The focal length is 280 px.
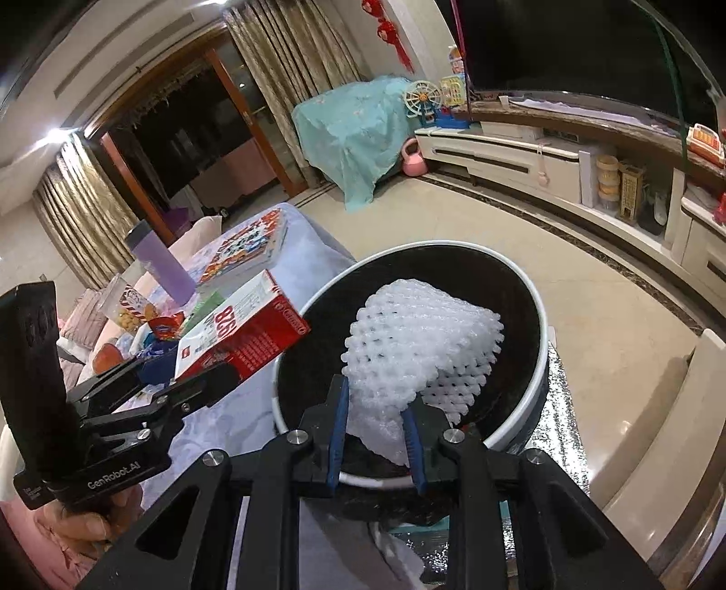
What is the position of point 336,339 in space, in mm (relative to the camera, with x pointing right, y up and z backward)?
(-31, -26, -264)

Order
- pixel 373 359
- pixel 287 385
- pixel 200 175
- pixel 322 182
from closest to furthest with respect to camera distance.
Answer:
pixel 373 359 → pixel 287 385 → pixel 322 182 → pixel 200 175

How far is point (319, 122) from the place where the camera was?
169.8 cm

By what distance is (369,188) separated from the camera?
1686 mm

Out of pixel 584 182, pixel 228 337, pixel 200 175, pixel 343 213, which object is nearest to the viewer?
pixel 228 337

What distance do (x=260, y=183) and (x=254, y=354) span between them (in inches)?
152.63

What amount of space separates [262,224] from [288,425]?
16.90 inches

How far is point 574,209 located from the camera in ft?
2.604

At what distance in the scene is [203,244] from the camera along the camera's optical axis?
5.511 ft

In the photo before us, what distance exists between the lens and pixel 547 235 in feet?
2.908

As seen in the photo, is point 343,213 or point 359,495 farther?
point 343,213

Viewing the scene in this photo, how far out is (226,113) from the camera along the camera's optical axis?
2.442m

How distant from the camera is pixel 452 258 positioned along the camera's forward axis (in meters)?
0.229

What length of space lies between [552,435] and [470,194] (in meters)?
1.303

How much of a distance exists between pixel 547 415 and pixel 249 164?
3931mm

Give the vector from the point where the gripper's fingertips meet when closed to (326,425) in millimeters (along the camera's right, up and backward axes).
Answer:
(-15, 0, 46)

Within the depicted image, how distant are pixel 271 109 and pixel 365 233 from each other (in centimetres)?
168.5

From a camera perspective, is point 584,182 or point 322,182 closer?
point 584,182

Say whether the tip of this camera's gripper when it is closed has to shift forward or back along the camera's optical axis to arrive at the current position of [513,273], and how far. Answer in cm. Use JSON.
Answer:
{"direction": "forward", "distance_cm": 4.7}

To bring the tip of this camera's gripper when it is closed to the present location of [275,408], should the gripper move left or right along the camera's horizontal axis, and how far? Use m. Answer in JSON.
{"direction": "left", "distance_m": 0.066}

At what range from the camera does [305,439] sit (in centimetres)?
7.4

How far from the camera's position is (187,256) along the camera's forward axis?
1.469 meters

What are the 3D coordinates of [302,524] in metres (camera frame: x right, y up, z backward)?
(-0.045, -0.145, -0.145)

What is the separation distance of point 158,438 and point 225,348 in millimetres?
68

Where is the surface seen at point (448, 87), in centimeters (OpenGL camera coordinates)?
(44.9, 127.5, -116.3)

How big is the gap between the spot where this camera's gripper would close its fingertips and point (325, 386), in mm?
122

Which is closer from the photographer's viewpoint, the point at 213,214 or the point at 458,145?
the point at 458,145
